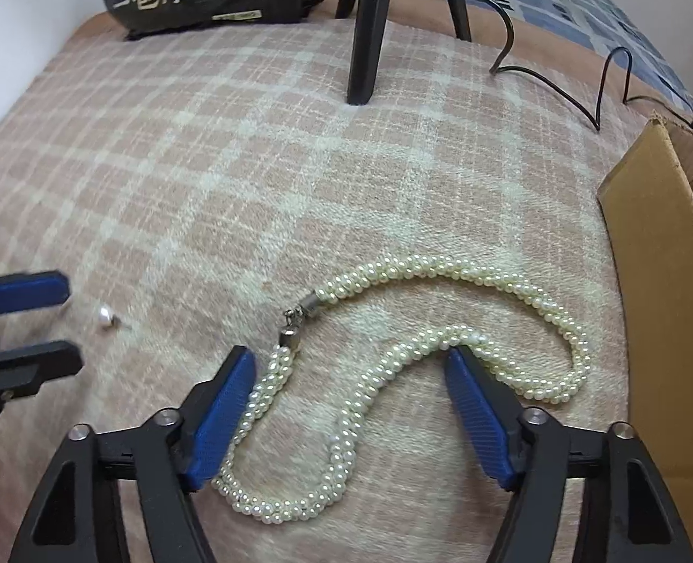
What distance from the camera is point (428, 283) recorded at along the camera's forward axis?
0.405 feet

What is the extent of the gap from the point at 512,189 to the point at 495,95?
8.0 cm

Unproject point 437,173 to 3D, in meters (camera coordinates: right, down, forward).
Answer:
(0.042, -0.049, 0.143)

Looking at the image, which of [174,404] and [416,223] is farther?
[416,223]

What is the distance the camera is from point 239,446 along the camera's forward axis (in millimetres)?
102

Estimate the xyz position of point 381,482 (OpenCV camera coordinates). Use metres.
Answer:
(0.011, 0.068, 0.095)

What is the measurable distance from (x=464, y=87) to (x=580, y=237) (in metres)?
0.116

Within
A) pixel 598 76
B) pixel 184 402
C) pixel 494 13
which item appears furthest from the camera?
pixel 494 13

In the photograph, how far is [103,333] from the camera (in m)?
0.116

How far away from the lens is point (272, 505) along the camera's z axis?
9.1 centimetres

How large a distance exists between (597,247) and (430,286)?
0.093 meters

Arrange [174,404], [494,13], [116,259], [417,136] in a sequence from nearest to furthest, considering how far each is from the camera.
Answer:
1. [174,404]
2. [116,259]
3. [417,136]
4. [494,13]

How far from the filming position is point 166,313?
0.120 m

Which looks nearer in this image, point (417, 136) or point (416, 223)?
point (416, 223)

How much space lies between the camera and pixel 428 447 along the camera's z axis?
0.100 metres

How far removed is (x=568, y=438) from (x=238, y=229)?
0.137 m

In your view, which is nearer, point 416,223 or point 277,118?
point 416,223

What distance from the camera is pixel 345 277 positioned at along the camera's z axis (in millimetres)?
121

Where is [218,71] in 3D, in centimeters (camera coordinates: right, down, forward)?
(-9.1, -14.6, 18.4)

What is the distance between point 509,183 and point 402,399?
4.40 inches

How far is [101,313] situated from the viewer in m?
0.116

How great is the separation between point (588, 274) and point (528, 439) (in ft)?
0.318

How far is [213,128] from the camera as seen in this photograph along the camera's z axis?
16.0 cm
